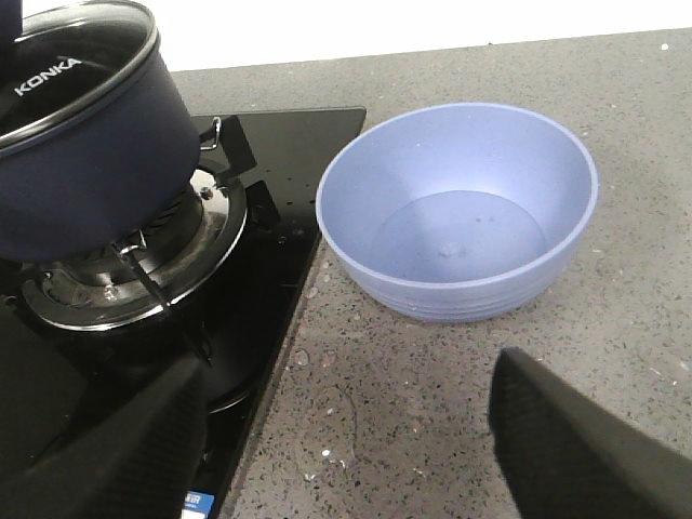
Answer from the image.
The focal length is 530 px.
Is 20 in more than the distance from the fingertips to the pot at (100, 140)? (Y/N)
Y
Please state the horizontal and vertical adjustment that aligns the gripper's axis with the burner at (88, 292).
7.1 in left; 3.5 in down
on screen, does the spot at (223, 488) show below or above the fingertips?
below
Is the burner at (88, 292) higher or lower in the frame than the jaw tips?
higher
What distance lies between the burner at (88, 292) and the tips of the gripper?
12.3 in
